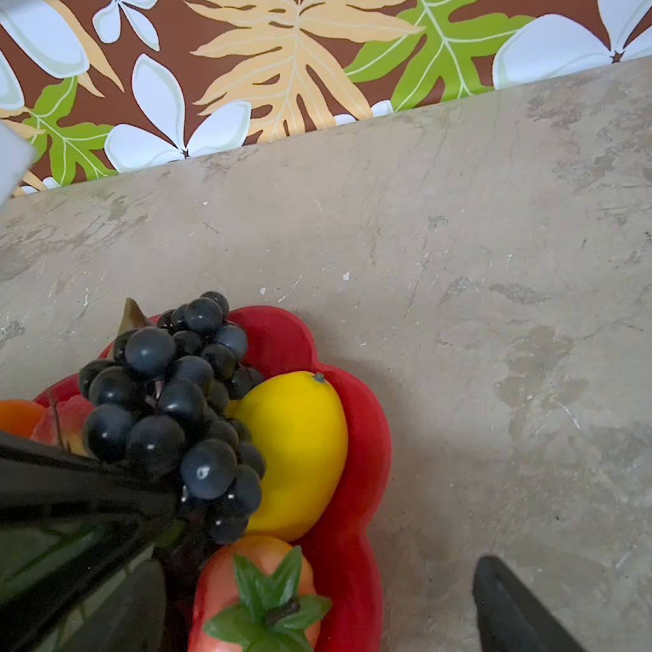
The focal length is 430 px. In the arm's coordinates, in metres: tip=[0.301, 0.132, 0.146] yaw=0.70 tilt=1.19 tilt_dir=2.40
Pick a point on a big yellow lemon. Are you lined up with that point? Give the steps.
Big yellow lemon: pixel (292, 414)
Spot straight below the gripper: (378, 641)
Offset right in the picture ~ -0.028 m
Offset up in the picture ~ 0.082 m
Picture right, in the arm's axes = (cos(yaw), sin(yaw)) = (cos(0.70), sin(0.70)) = (0.765, 0.644)
Picture up, in the arm's axes = (-sin(yaw), cos(yaw)) = (-0.644, 0.765)
Move = offset right * picture right + offset up * picture up = -0.028 * (0.765, 0.644) + 0.082 * (-0.644, 0.765) = (-0.074, 0.045) m
Goal = tip + move = (0.301, 0.132) + (-0.074, 0.045) = (0.227, 0.177) m
Distance to move = sqrt((-0.074)**2 + 0.045**2) = 0.087 m
Lined up (within 0.02 m)? 0.087 >= 0.02, so no
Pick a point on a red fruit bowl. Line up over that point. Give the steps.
Red fruit bowl: pixel (335, 544)
Spot straight below the gripper: (378, 641)
Offset right in the picture ~ -0.017 m
Offset up in the picture ~ 0.037 m
Picture right, in the arm's axes = (cos(yaw), sin(yaw)) = (cos(0.70), sin(0.70)) = (0.765, 0.644)
Picture up, in the arm's axes = (-sin(yaw), cos(yaw)) = (-0.644, 0.765)
Move = offset right * picture right + offset up * picture up = -0.017 * (0.765, 0.644) + 0.037 * (-0.644, 0.765) = (-0.037, 0.017) m
Goal = tip + move = (0.301, 0.132) + (-0.037, 0.017) = (0.264, 0.149) m
Distance to move = sqrt((-0.037)**2 + 0.017**2) = 0.041 m
Lined up already (within 0.02 m)? 0.041 >= 0.02, so no
